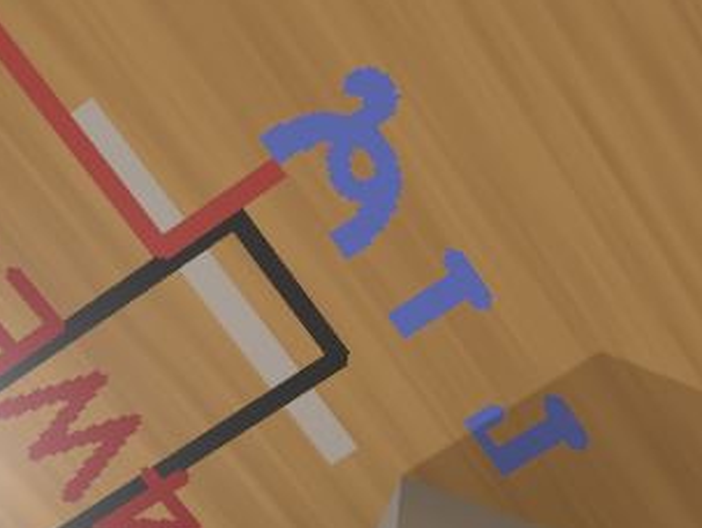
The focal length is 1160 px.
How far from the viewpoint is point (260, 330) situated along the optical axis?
0.601 feet

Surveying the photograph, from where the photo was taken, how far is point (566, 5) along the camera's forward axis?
0.167m

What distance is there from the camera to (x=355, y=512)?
0.190 meters

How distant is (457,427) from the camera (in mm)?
185

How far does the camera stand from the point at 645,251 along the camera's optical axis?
0.574 feet

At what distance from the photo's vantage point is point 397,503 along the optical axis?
0.179 metres

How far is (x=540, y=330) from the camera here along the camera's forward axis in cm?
17.9

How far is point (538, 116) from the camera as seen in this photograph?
0.171 m

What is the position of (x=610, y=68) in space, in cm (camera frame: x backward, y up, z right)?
(-16.9, 2.8, 3.7)

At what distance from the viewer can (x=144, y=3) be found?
172 mm
